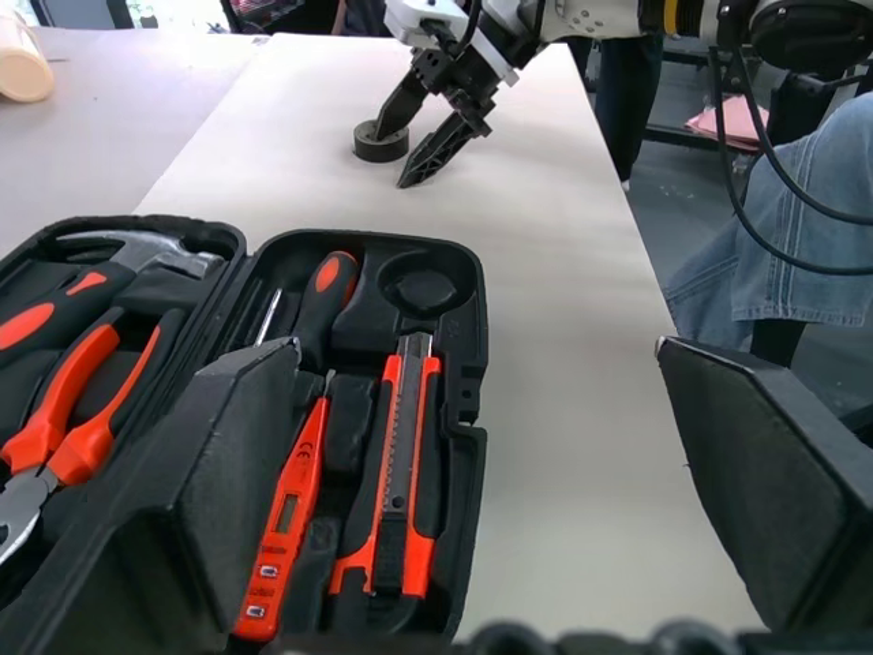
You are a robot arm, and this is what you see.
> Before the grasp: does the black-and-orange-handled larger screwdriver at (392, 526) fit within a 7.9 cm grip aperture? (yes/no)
Yes.
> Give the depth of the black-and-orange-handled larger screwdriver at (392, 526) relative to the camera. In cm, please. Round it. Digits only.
21
